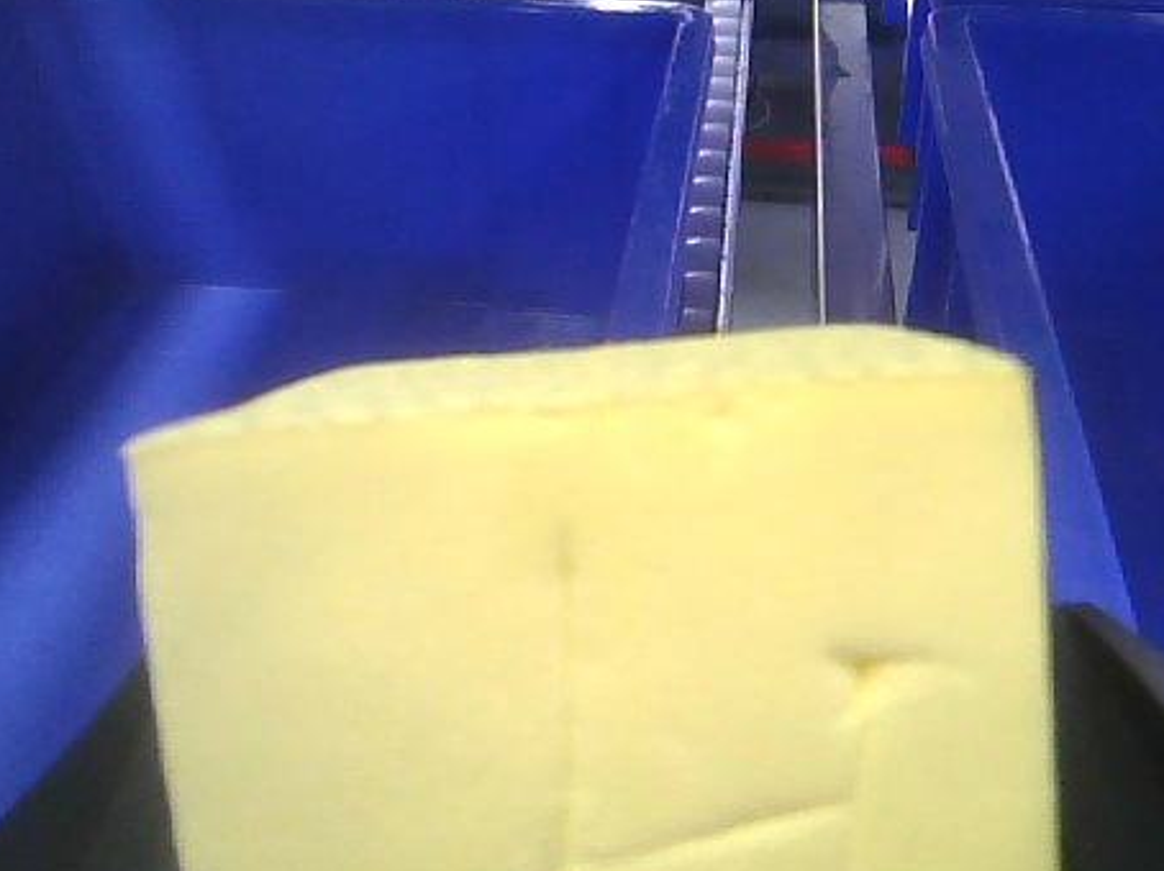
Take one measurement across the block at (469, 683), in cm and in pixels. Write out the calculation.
Actual size ≈ 5.9 cm
Opposite edges: (155, 695), (1050, 662)
Size in pixels = √((1050 − 155)² + (695 − 662)²) = 896 px
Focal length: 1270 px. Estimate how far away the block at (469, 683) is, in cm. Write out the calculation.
Distance from the camera = focal length × actual size / size in pixels = 1270 × 5.9 / 896 = 8.4 cm
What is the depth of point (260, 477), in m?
0.078
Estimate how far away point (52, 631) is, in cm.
50.2
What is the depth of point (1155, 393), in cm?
61.0
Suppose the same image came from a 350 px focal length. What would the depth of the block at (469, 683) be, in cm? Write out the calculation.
Distance from the camera = focal length × actual size / size in pixels = 350 × 5.9 / 896 = 2.3 cm
